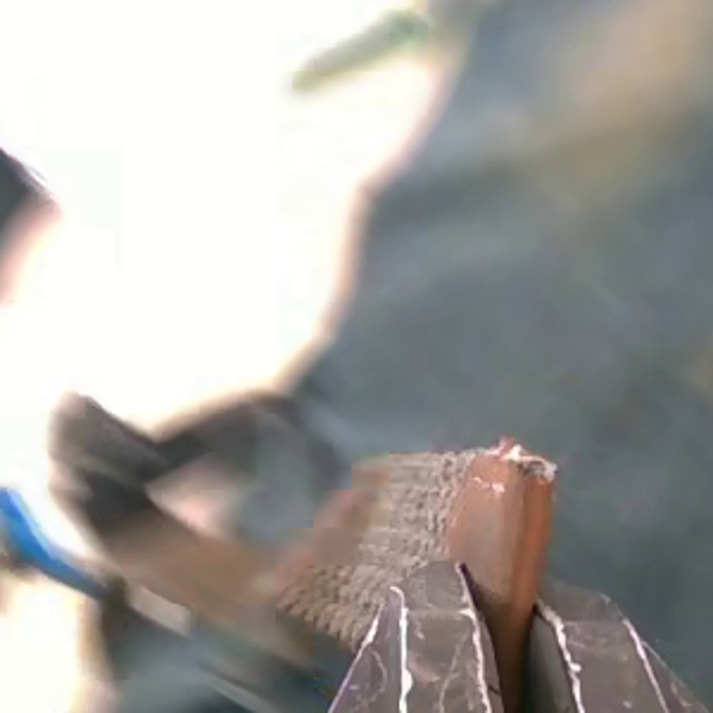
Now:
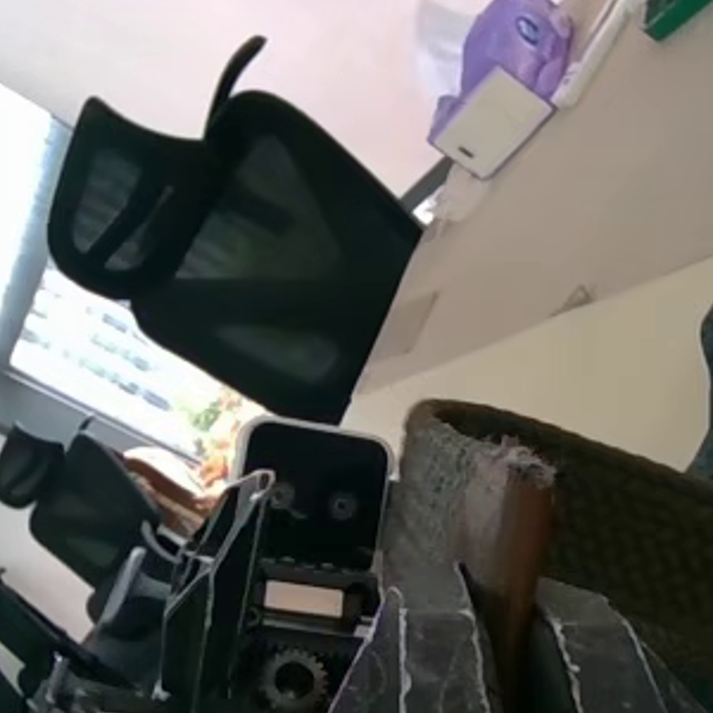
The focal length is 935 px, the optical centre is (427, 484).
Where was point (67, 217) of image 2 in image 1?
out of view
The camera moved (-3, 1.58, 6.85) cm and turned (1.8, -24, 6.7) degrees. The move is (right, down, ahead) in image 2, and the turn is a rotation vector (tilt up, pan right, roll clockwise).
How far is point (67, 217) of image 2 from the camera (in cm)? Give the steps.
Same point in image 1: out of view, so can't triangulate
Estimated depth ≈ 109.8 cm
